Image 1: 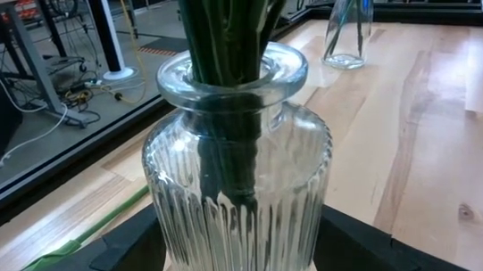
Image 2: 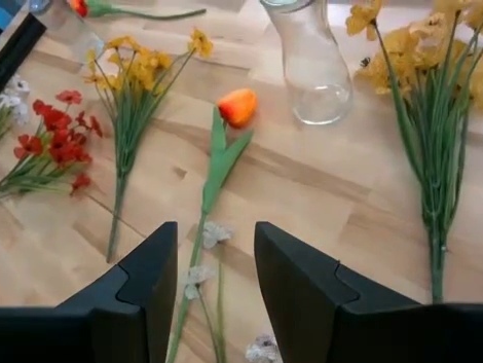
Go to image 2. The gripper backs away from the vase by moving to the left.
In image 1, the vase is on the right.
